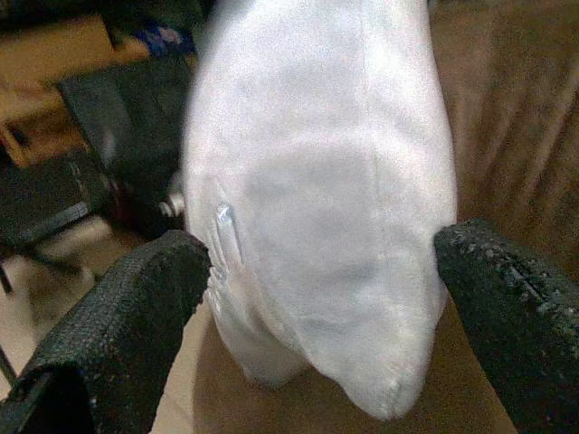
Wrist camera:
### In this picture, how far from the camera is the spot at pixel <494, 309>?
It's roughly 74 mm from the lens.

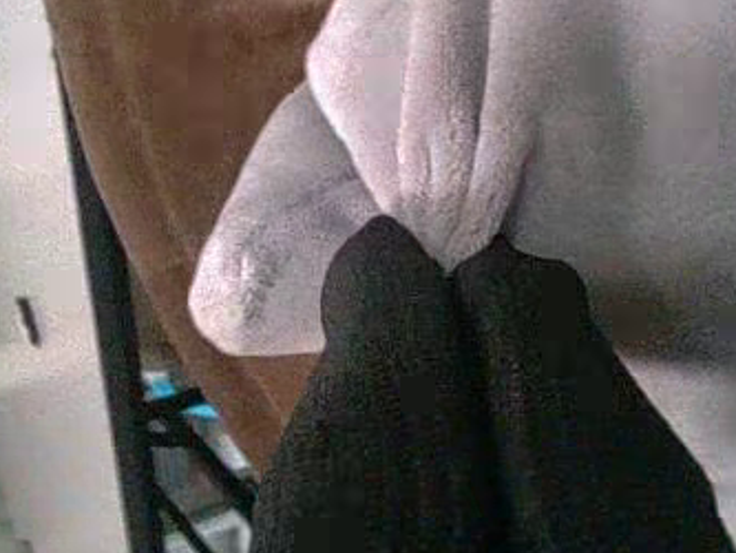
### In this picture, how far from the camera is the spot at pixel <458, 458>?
It's roughly 65 mm from the lens.

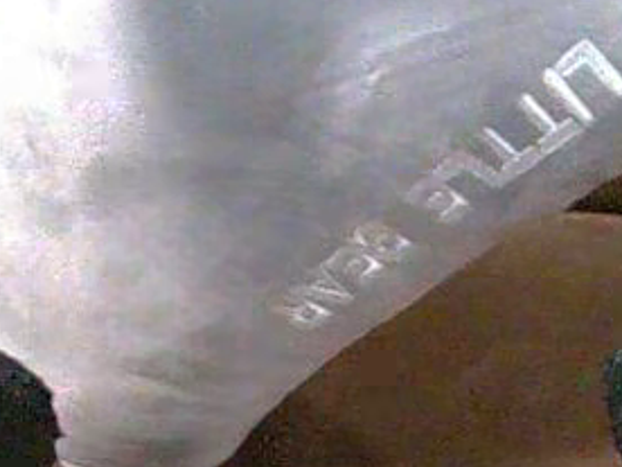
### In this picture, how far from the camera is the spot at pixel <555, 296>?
It's roughly 534 mm from the lens.

